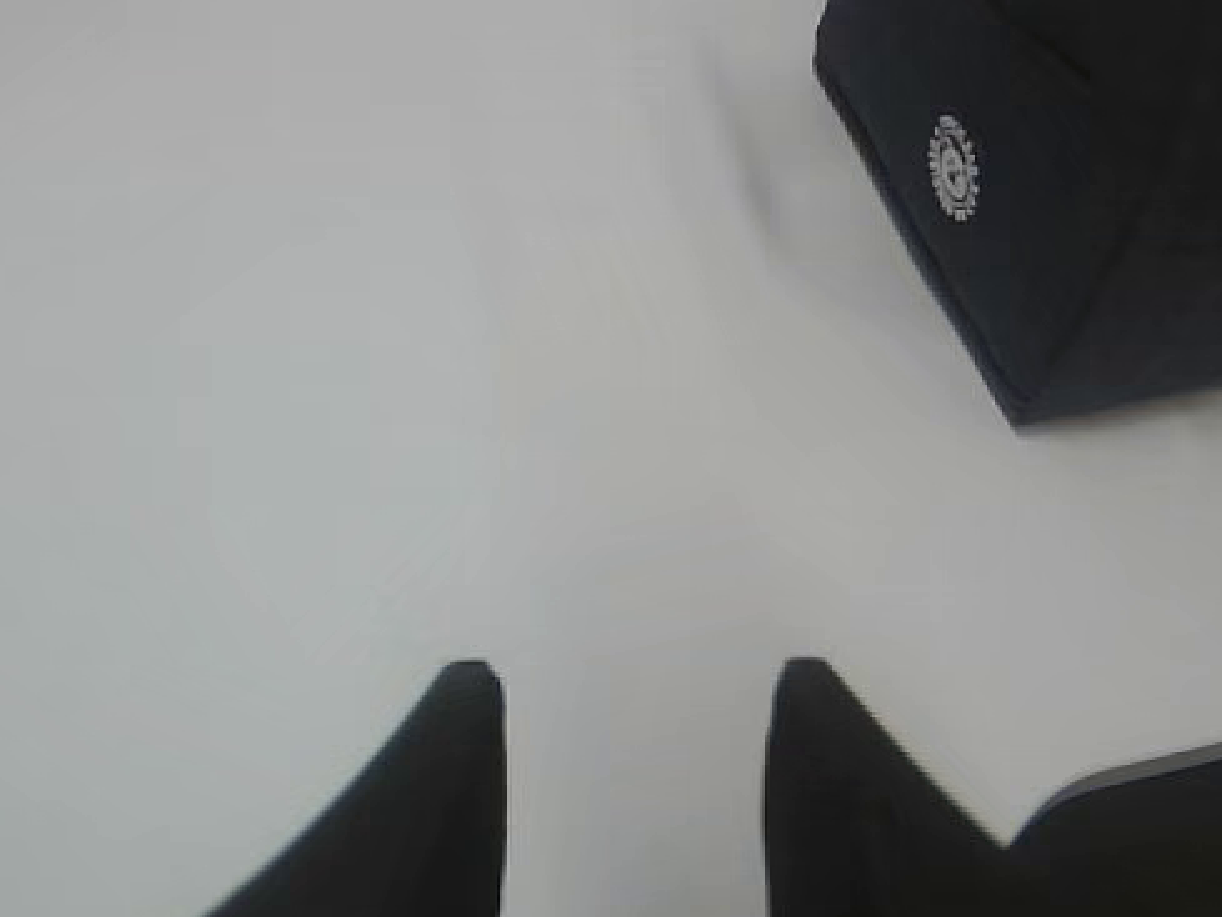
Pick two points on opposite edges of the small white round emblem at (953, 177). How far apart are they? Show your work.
Real size ≈ 3.6 cm
Edges: (948, 115), (958, 222)
Size in the image = sqrt((958 - 948)^2 + (222 - 115)^2) = 107 px
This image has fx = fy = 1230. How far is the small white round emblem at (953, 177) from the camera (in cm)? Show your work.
Distance from the camera = focal length * real size / size in the image = 1230 * 3.6 / 107 = 41.4 cm
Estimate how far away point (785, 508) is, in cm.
40.7
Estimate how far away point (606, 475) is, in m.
0.415
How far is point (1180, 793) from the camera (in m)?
0.341
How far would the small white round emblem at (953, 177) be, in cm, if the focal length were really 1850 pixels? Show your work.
Distance from the camera = focal length * real size / size in the image = 1850 * 3.6 / 107 = 62.2 cm
